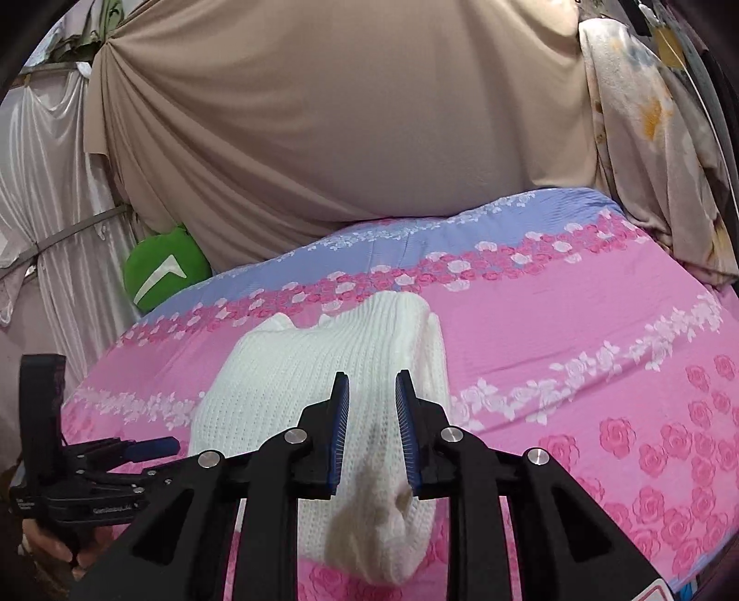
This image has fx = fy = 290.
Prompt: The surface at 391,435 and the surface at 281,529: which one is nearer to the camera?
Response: The surface at 281,529.

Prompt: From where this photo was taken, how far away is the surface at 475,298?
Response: 359 millimetres.

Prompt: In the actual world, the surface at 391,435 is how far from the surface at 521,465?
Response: 109 millimetres.

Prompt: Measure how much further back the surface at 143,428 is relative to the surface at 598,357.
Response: 106 millimetres.

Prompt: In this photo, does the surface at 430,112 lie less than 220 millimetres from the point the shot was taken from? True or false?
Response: False.

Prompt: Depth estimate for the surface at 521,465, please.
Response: 62 millimetres.

